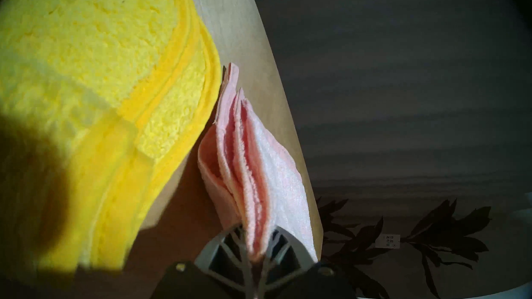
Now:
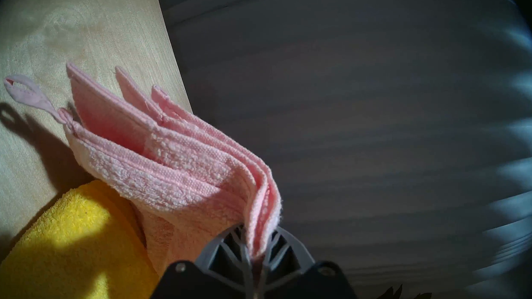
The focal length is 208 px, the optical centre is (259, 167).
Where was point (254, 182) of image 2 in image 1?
moved
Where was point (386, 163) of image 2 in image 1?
[452, 43]
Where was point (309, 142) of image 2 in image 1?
[361, 14]
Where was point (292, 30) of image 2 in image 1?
out of view
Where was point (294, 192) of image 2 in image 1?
[343, 84]
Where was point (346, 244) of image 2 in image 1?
[402, 148]
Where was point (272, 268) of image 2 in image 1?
on the gripper
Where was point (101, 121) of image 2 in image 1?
moved
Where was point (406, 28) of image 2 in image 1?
out of view
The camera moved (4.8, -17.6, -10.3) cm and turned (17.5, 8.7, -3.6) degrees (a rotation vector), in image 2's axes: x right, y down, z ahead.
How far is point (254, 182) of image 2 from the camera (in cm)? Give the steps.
In image 1: it moved, so can't triangulate
Depth by eye ≈ 12.6 cm
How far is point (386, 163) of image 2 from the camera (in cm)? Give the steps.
In image 1: (452, 43)
Lens distortion: too large to triangulate
Depth by eye ≈ 86.7 cm
